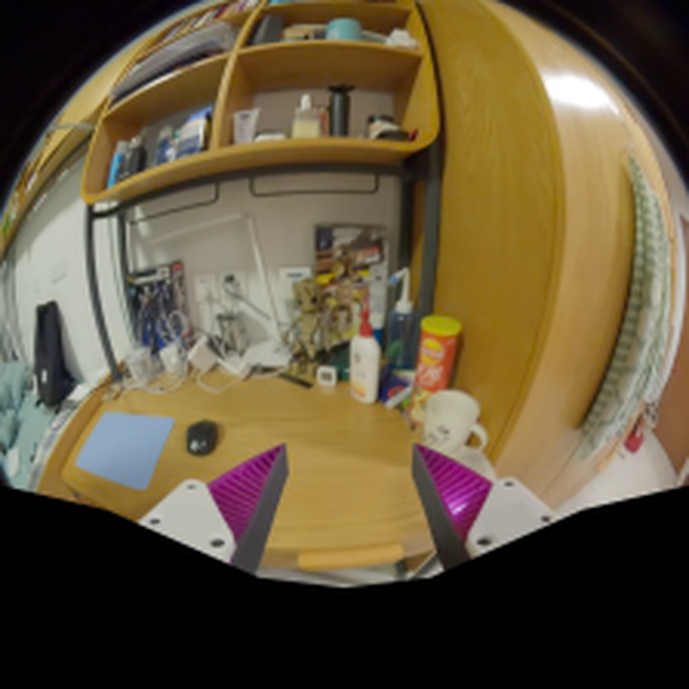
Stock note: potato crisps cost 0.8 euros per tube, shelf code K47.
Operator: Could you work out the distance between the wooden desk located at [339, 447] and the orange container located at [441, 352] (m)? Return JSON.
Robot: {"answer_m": 0.251}
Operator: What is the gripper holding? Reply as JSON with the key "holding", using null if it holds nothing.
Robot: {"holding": null}
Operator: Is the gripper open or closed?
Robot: It is open
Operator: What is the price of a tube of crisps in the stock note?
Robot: A tube of crisps costs 0.8 euros.
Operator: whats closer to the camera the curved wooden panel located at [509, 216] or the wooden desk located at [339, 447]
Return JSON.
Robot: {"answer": "curved wooden panel"}
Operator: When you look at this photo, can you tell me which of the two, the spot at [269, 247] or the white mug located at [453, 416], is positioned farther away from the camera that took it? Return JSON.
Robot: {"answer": "spot at [269, 247]"}
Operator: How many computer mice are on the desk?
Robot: Just one
